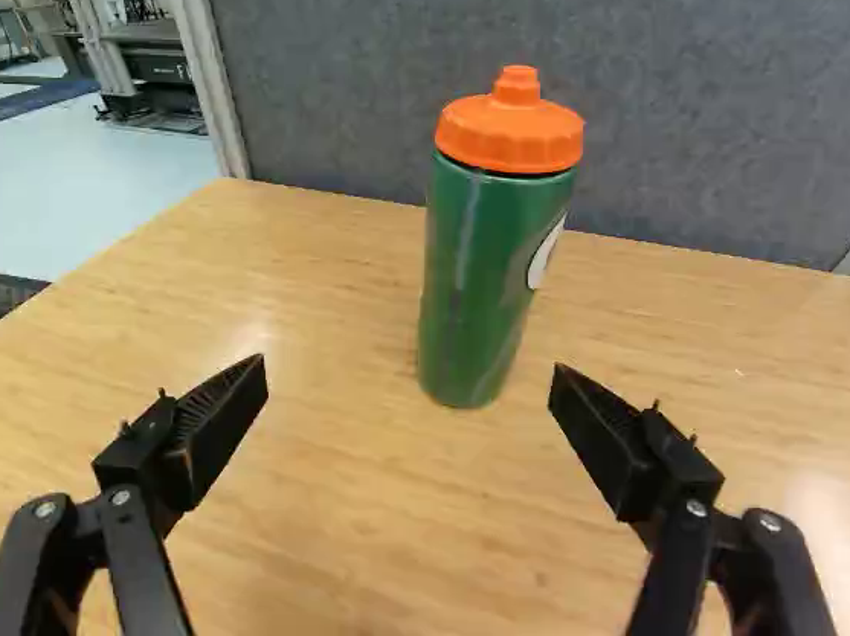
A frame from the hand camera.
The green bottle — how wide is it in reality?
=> 6.6 centimeters
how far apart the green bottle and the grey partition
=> 35.1 centimeters
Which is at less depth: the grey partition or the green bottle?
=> the green bottle
